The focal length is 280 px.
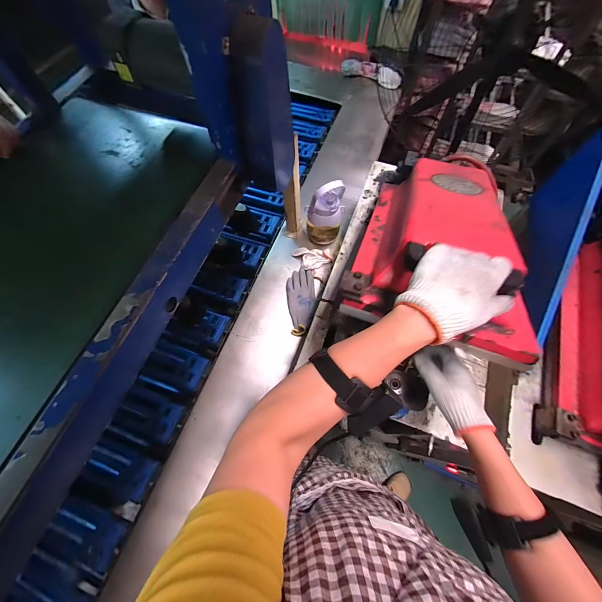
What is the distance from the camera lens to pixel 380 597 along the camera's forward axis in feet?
0.692

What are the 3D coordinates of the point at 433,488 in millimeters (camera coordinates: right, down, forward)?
(566, 796, 1182)

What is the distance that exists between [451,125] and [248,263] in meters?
1.571

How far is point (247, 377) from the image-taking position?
0.758 m

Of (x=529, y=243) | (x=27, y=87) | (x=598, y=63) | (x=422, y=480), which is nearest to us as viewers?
(x=27, y=87)

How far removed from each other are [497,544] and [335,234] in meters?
0.834

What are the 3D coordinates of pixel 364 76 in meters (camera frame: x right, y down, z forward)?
(0.324, -1.137, 1.409)

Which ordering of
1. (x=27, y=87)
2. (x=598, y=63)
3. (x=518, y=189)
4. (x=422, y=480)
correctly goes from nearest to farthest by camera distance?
(x=27, y=87)
(x=422, y=480)
(x=598, y=63)
(x=518, y=189)

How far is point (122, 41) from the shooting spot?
472 mm

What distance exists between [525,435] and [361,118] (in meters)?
1.308

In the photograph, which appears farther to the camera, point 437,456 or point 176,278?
point 437,456

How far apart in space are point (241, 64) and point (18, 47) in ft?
1.651

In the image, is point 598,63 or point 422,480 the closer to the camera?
point 422,480

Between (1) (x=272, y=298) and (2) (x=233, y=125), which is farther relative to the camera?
(1) (x=272, y=298)

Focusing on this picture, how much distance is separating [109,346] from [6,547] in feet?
0.784

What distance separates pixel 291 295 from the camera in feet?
2.809

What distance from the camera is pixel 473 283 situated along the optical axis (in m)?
0.308

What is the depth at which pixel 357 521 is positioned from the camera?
28.4 centimetres

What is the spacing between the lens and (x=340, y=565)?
0.741ft

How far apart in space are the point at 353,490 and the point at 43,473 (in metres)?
0.404

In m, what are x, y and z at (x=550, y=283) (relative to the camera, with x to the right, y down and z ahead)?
(0.548, -0.038, 0.610)

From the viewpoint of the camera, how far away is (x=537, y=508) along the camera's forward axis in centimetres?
35.3

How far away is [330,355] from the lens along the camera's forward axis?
31.8cm
